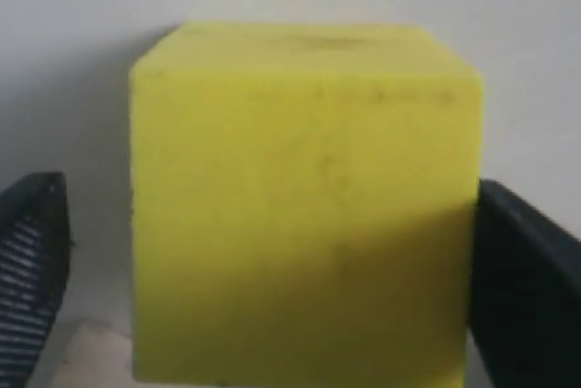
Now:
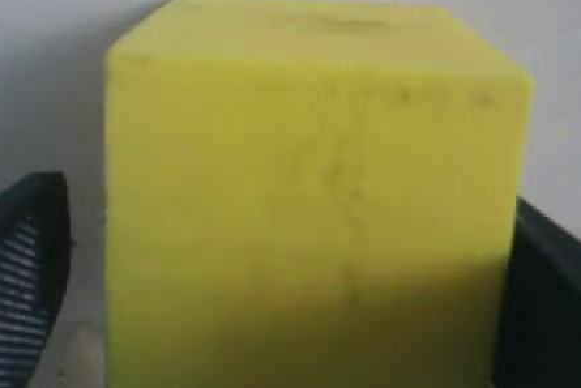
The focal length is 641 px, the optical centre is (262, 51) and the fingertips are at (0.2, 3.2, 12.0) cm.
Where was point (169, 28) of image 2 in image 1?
[174, 47]
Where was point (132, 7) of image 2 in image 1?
[138, 34]
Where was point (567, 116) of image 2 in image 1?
[524, 125]
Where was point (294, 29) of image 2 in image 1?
[289, 47]
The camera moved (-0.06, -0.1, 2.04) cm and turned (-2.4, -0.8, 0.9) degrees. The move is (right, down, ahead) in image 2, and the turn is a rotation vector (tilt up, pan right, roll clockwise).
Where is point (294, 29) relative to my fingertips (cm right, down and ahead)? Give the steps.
Match in image 1: (289, 47)
Lens distortion: small
Corrected for the turn = (289, 47) rotated by (2.4, 0.8, -0.9) degrees = (298, 20)
Disparity in y = 20 - 29 = -9 px, too small to triangulate
Depth: about 10.7 cm
Right of the camera = (x - centre x) * depth / focal length = (294 - 262) * 10.7 / 641 = 0.5 cm
Down from the camera = (y - centre y) * depth / focal length = (29 - 51) * 10.7 / 641 = -0.4 cm
From the fingertips = (right, down, depth) - fingertips = (0.5, -0.4, 10.7) - (0.2, 3.2, 12.0) = (0.3, -3.6, -1.3) cm
Would the fingertips close on that exact spot? no
